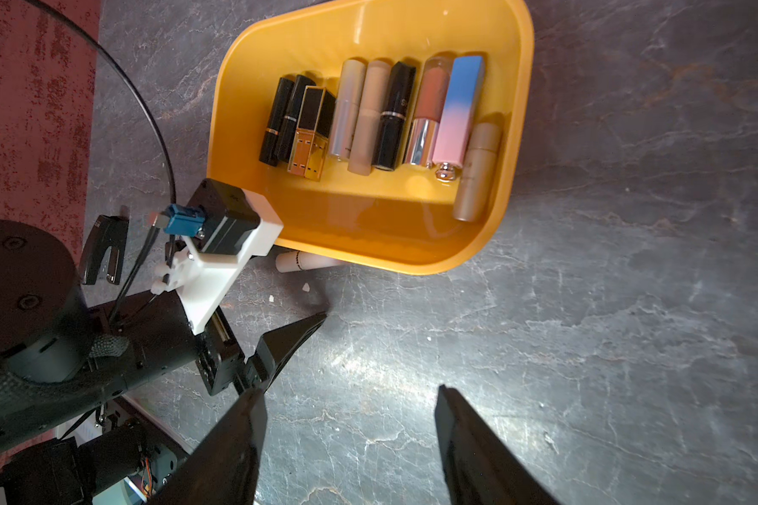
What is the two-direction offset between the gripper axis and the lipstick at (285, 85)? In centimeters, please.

6.2 cm to the left, then 9.2 cm up

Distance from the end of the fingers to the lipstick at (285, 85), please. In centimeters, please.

27.5 cm

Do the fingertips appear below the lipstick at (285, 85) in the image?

yes

